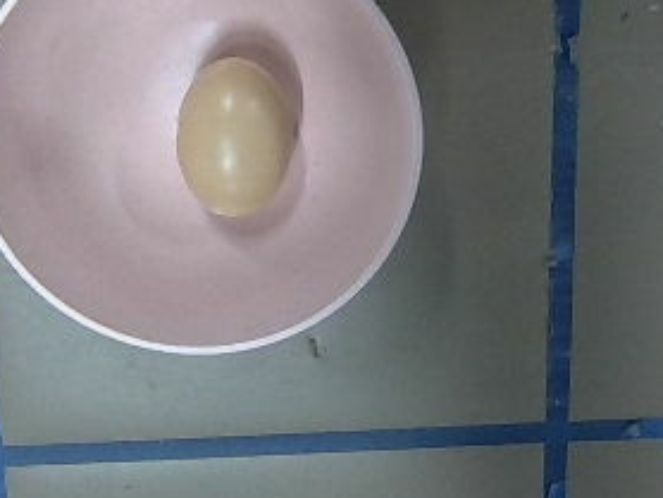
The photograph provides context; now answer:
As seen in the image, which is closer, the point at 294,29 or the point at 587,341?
the point at 294,29

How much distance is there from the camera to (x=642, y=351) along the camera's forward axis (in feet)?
1.545

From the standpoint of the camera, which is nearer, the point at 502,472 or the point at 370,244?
the point at 370,244

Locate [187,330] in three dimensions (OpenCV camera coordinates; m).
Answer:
(-0.053, 0.029, 0.406)

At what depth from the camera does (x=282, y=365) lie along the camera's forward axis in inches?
18.37

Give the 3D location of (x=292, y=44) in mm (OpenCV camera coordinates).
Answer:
(-15, -77, 411)

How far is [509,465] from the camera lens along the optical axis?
0.488 m

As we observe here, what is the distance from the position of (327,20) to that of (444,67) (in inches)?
2.20

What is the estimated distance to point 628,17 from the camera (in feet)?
1.376

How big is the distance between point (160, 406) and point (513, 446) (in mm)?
153

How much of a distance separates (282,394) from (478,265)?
99mm

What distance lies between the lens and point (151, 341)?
0.397 meters

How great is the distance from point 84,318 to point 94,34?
0.340 ft

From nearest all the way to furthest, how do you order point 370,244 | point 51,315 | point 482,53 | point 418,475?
point 370,244 → point 482,53 → point 51,315 → point 418,475

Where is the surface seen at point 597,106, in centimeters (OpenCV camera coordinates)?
(10.4, -5.6, 43.1)

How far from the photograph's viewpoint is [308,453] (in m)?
0.482

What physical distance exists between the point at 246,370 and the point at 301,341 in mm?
26

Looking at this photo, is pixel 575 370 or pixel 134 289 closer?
pixel 134 289

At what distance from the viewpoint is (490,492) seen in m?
0.492

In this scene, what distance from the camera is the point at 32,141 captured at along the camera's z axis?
0.394 metres

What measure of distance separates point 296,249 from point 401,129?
0.218 feet

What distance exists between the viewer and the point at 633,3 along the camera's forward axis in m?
0.417

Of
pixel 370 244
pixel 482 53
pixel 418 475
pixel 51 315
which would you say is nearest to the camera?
pixel 370 244
